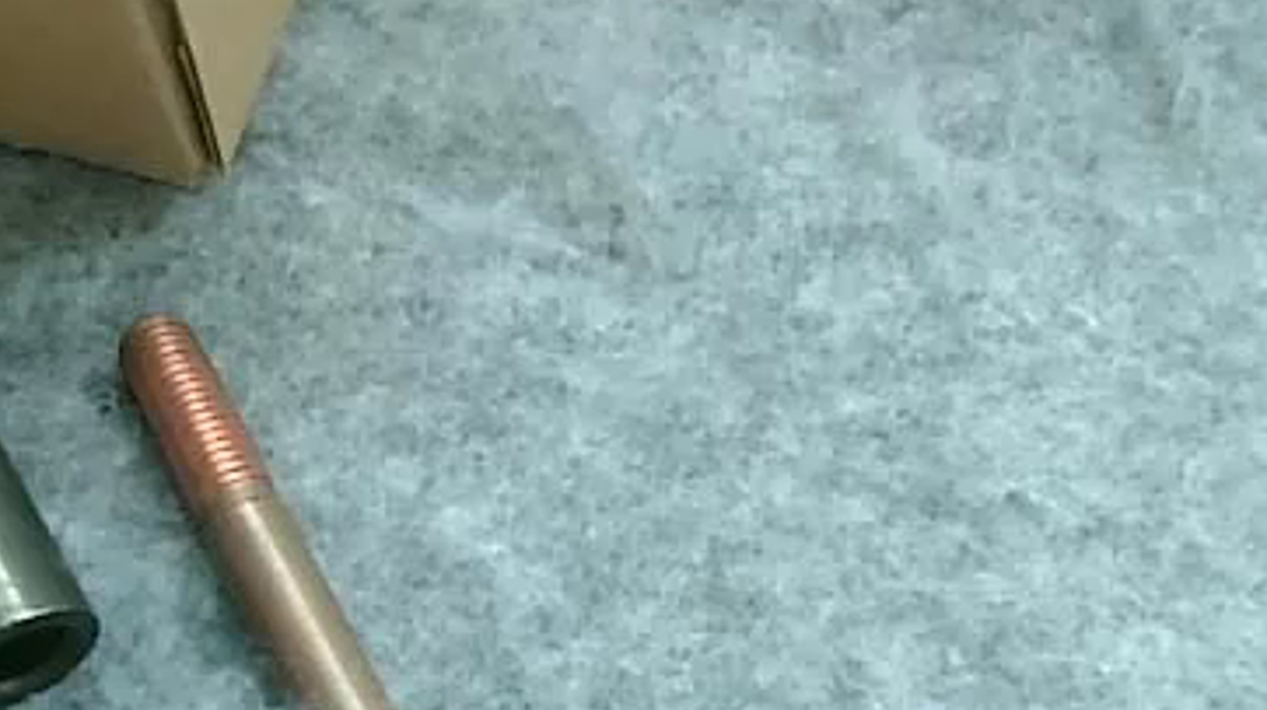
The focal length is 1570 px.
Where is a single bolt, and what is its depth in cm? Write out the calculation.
Position in the image: (250, 519)
Opposite edges: (209, 550), (289, 508)
Span in the image = sqrt((289 - 209)^2 + (550 - 508)^2) = 90 px
True span: about 1.0 cm
Distance = focal length * true span / span in the image = 1570 * 1.0 / 90 = 17.4 cm
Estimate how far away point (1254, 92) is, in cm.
21.0
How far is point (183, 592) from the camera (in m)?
0.179
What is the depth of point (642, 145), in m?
0.206
